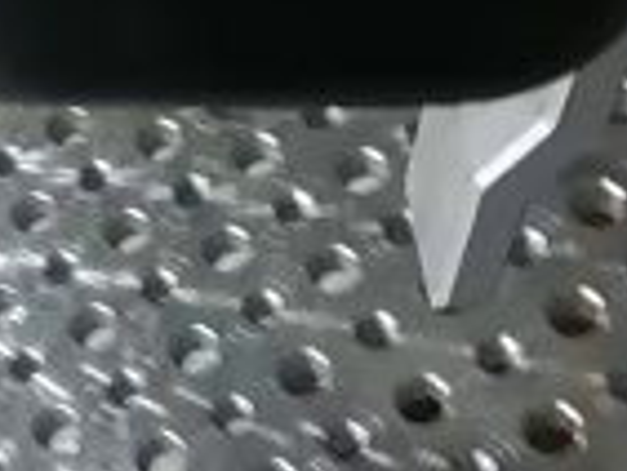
**Question:** Can you tell if the spot at pixel (104, 322) is more than 62 centimetres away from the camera? Return a boolean.
**Answer:** False

**Question:** which one closer to camera, the spot at pixel (344, 411) or the spot at pixel (33, 144)?
**Answer:** spot at pixel (344, 411)

**Question:** How far is the spot at pixel (104, 375) from where the picture was taken in cm? No need to be exact. Digits only.
**Answer:** 24

